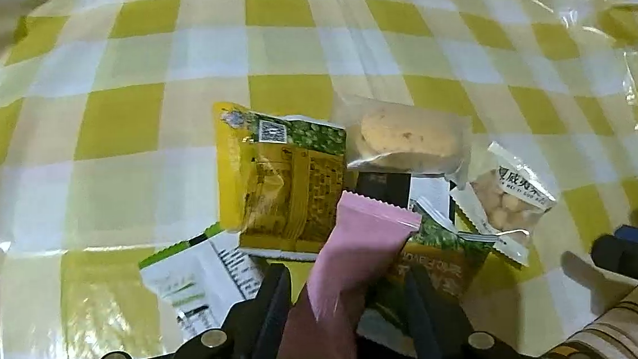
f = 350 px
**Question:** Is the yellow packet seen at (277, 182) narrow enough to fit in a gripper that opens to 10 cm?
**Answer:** Yep.

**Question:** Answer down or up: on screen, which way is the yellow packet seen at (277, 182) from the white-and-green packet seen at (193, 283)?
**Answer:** up

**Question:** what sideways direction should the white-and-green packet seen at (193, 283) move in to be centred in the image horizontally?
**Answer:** right

